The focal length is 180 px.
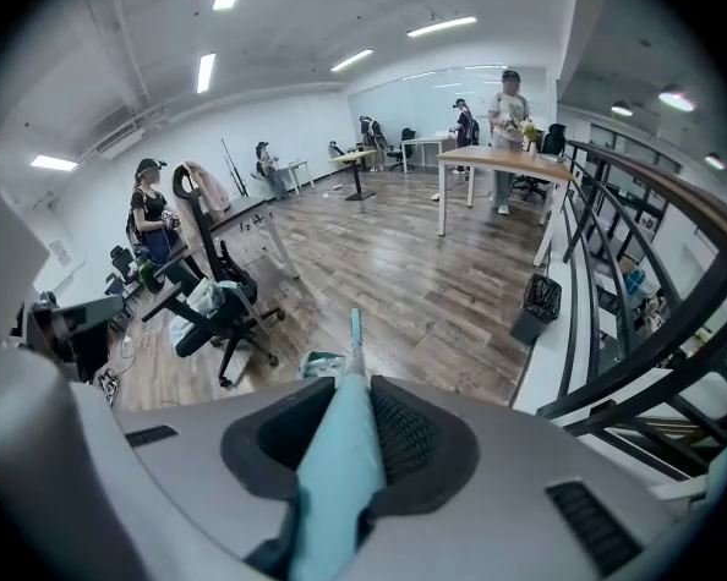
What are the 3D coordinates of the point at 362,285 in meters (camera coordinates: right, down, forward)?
(-0.005, -0.038, 1.442)

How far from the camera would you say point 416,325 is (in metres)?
1.109

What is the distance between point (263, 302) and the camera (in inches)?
60.18

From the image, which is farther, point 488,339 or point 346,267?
point 346,267

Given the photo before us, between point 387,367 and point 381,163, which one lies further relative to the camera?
point 381,163

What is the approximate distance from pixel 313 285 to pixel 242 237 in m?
2.414

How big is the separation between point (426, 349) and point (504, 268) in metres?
0.972

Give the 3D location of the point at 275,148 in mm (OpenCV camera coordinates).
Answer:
(-2328, -3810, 3928)

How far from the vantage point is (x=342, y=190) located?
3.645 meters

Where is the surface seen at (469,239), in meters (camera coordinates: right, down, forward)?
(1.027, -0.491, 1.630)

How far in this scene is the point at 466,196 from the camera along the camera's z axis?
2388 mm

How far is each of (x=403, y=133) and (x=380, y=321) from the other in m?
5.162

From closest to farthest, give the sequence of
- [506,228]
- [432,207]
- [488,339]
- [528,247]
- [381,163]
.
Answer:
[488,339] < [528,247] < [506,228] < [432,207] < [381,163]

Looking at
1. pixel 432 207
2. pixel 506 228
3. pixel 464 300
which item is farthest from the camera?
pixel 432 207

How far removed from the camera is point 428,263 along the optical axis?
4.861 ft

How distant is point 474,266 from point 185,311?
1.863 meters

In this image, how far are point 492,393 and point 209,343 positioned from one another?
2.045 m

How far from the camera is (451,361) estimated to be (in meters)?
0.916

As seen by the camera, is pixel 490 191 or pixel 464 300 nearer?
pixel 464 300

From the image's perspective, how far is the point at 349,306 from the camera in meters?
1.320

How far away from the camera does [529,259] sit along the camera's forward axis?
50.92 inches

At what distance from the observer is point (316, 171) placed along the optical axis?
4.971m

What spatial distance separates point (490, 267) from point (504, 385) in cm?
92.6
